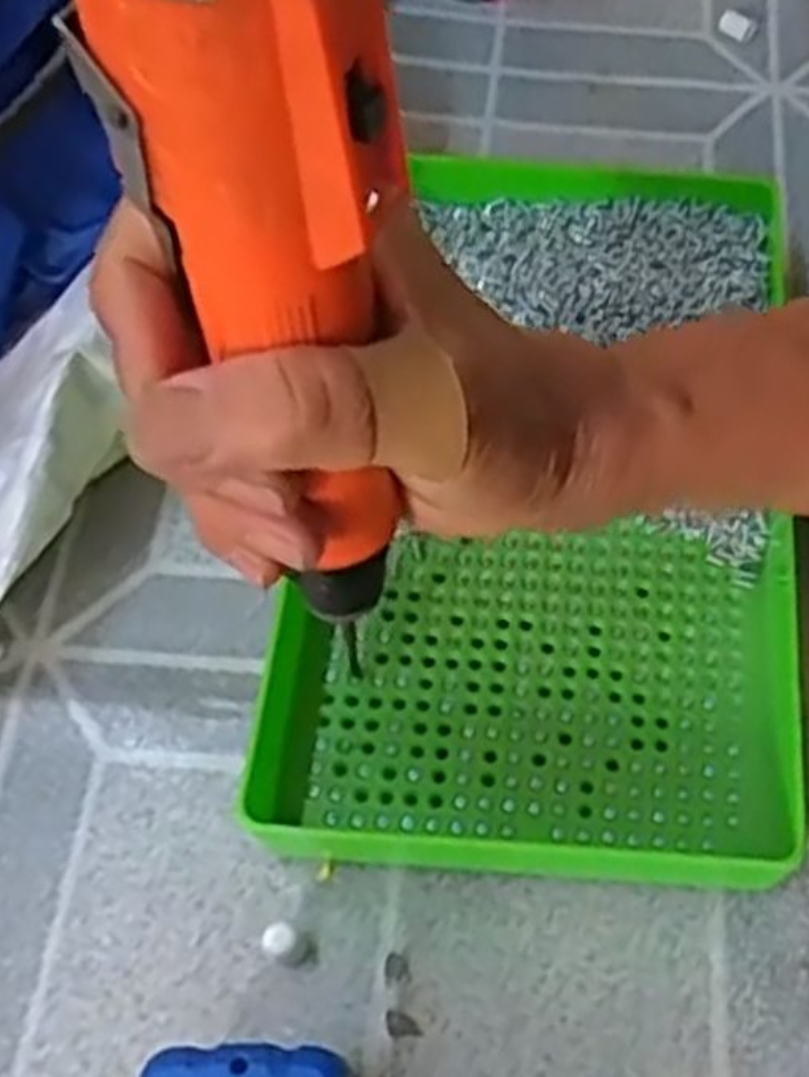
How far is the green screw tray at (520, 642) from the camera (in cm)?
37.9
